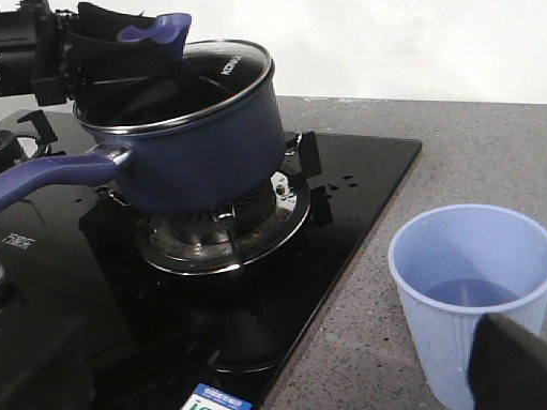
Distance of the spot at [483, 238] from the lens? Reply in plain English. -> The distance between the lens and the spot at [483, 238] is 0.303 meters.
Estimate depth: the spot at [165, 20]. Reply in plain English. -> From the lens, the spot at [165, 20] is about 0.432 meters away.
Compute the depth difference, the spot at [455, 80] minus the spot at [70, 325]. Reply in plain English. -> The spot at [455, 80] is farther from the camera than the spot at [70, 325] by 0.508 meters.
Estimate the distance from the camera to the spot at [544, 301]. Reply in plain English. -> The estimated depth of the spot at [544, 301] from the camera is 0.248 meters.
